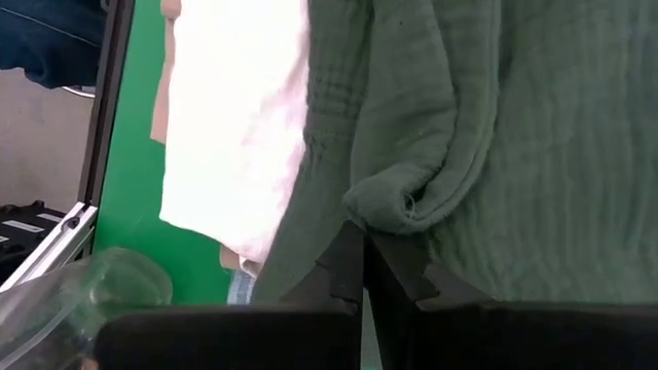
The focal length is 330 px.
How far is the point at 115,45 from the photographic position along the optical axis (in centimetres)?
26.9

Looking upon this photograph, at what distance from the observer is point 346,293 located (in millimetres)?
63

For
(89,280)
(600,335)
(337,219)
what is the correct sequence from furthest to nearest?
(89,280), (337,219), (600,335)

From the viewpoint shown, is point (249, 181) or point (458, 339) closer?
point (458, 339)

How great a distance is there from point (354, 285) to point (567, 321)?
38 millimetres

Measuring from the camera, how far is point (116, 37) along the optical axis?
0.268 meters

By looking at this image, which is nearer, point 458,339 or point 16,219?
point 458,339

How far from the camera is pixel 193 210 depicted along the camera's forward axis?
0.643ft

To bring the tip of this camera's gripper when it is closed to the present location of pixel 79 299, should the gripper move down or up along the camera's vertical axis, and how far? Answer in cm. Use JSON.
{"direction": "down", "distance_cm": 6.8}

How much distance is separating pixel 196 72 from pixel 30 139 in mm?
1328

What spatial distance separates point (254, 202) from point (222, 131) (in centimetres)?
4.3

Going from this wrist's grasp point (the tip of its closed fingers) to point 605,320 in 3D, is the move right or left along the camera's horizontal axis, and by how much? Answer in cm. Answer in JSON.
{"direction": "right", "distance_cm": 1.8}

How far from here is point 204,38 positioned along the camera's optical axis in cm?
17.2

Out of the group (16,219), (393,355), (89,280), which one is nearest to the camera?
(393,355)

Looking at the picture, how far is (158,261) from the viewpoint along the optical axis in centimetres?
28.5

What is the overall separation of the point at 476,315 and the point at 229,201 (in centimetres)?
16.8

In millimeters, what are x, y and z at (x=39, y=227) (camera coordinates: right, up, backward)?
(-357, -54, -411)

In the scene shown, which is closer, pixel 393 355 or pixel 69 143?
pixel 393 355

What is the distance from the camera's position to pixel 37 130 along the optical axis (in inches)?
43.71

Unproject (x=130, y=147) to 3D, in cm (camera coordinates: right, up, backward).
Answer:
(-16.4, 3.1, -27.6)

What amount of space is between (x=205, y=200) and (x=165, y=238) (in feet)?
0.385

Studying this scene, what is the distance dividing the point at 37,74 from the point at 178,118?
451mm

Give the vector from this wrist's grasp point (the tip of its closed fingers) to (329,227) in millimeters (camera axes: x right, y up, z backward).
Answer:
(-9, 1, -27)

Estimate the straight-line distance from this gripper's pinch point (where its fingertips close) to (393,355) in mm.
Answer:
42

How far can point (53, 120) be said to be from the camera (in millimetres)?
1101

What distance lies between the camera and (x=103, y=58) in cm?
26.8

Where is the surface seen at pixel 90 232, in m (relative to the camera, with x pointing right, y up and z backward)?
(-0.202, -0.041, -0.284)
